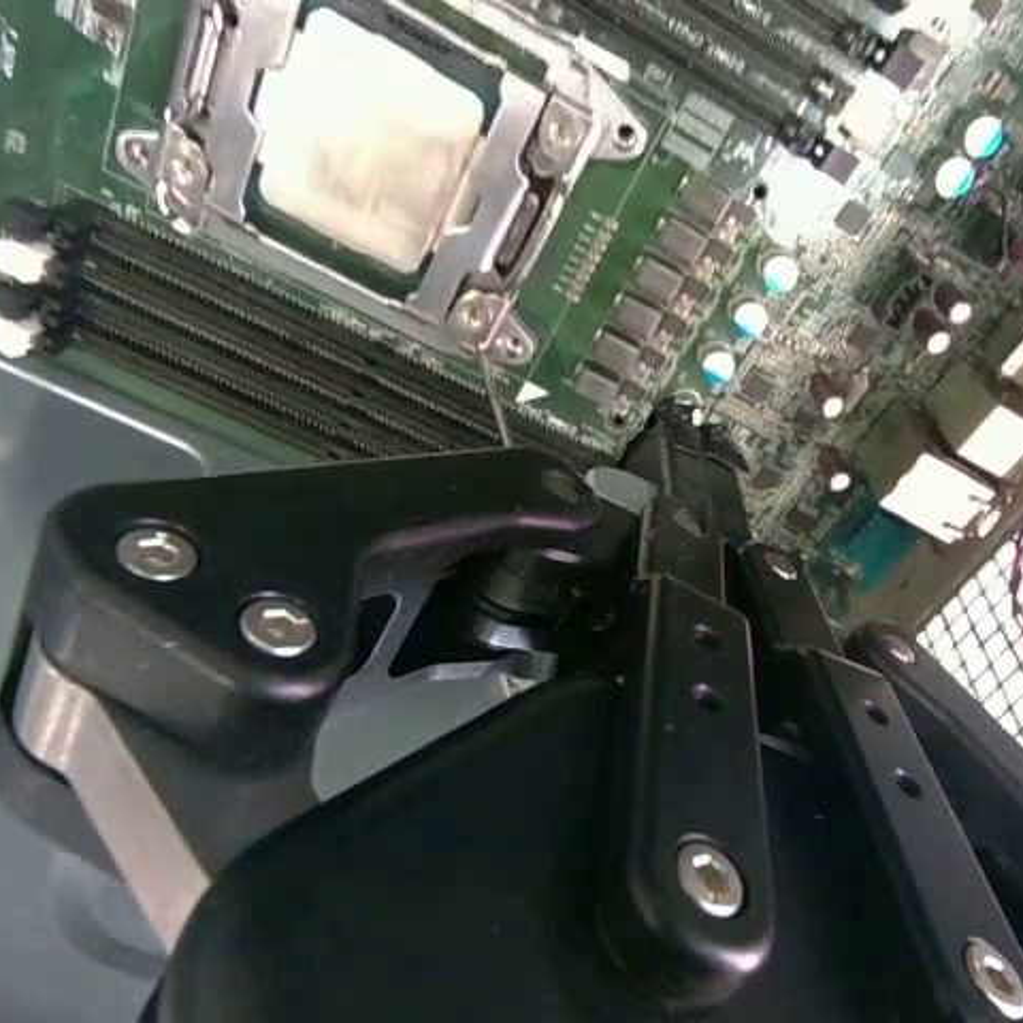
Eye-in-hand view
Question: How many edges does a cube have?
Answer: 12 edges

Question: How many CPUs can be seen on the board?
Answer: One

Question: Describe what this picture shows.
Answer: A black robotic gripper with silver screws is held over a green computer motherboard that has a processor in a metal frame and long dark memory slots.

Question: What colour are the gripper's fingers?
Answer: Black

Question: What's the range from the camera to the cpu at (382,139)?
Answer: About 17.8 centimeters.

